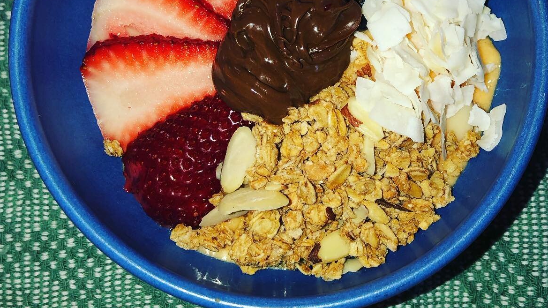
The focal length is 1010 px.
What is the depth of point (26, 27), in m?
0.289
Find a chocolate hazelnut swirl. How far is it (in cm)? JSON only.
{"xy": [283, 47], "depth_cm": 28.9}
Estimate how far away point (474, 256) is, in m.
0.329
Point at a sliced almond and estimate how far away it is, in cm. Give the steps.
Pixel: (251, 200)
Opposite edges: (219, 203), (287, 198)
Span in pixels = sqrt((287 - 219)^2 + (203 - 198)^2) = 68 px
Real span ≈ 1.9 cm
Distance = focal length * real span / span in pixels = 1010 * 1.9 / 68 = 28.2 cm
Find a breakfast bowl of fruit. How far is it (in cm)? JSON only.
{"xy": [281, 51], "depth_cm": 29.0}
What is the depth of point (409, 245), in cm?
29.2
